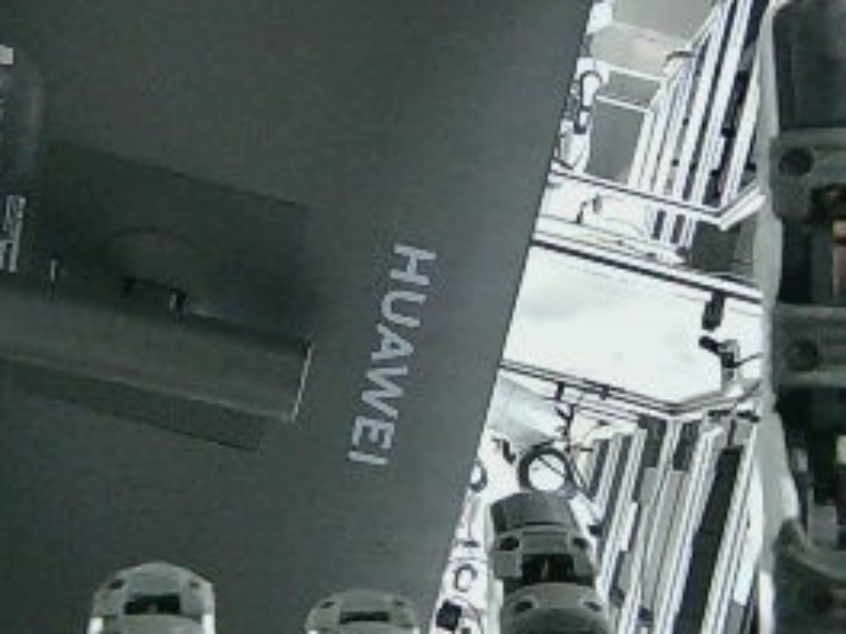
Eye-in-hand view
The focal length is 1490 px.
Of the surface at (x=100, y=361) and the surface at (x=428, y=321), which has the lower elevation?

the surface at (x=100, y=361)

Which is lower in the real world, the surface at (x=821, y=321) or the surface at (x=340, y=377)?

the surface at (x=340, y=377)

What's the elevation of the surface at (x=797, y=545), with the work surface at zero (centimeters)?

14.5 cm

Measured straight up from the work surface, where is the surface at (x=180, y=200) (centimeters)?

0.0 cm

